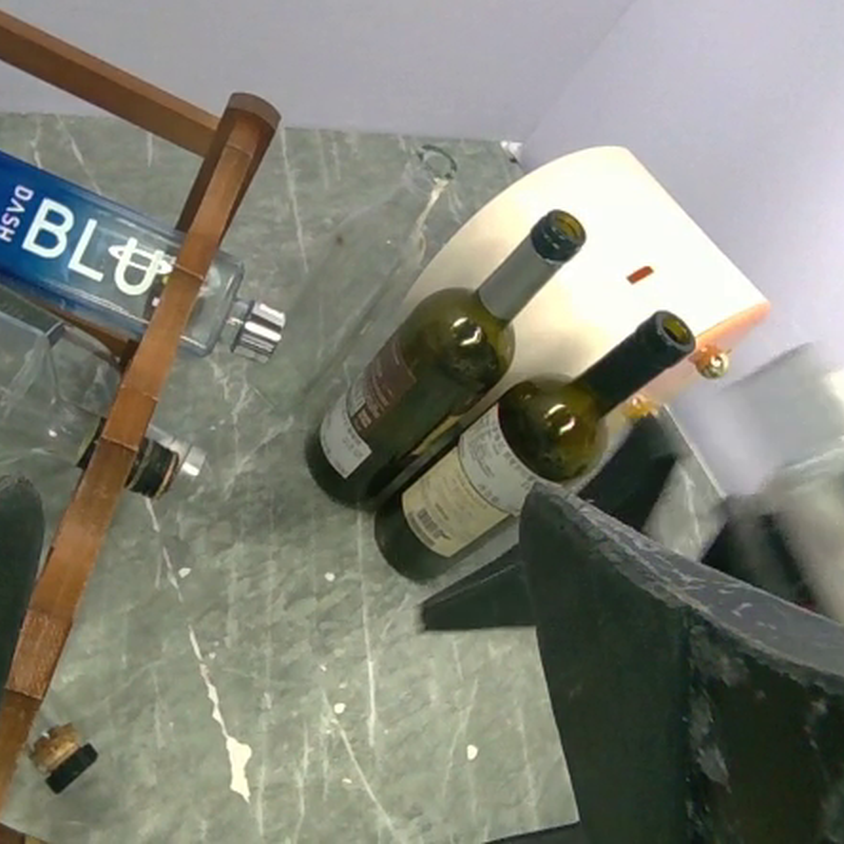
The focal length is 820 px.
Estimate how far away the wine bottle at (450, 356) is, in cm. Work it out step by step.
Actual size ≈ 7.0 cm
Opposite edges: (408, 315), (486, 390)
Size in the image = sqrt((486 - 408)^2 + (390 - 315)^2) = 108 px
Depth = focal length * actual size / size in the image = 820 * 7.0 / 108 = 53.1 cm
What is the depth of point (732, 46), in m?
0.85
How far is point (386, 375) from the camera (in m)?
0.55
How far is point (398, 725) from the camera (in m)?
0.57
